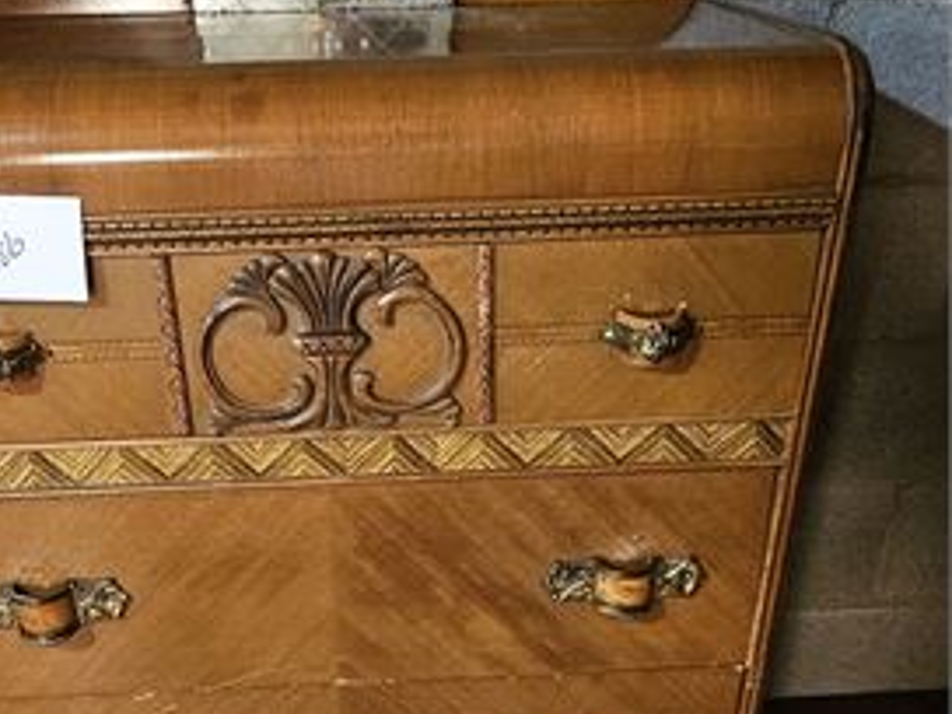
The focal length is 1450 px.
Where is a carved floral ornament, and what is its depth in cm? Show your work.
Pixel: (334, 341)
Opposite edges: (204, 337), (463, 344)
Apparent span = sqrt((463 - 204)^2 + (344 - 337)^2) = 259 px
Physical span: about 20.4 cm
Depth = focal length * physical span / apparent span = 1450 * 20.4 / 259 = 114.2 cm
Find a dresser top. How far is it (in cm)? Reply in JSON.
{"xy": [316, 117], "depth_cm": 106.9}
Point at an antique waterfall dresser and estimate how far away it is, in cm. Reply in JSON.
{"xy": [330, 516], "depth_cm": 123.1}
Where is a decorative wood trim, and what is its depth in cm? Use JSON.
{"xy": [365, 225], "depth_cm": 110.5}
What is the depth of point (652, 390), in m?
1.182
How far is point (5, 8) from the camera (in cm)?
150.2
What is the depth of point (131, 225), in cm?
110.1
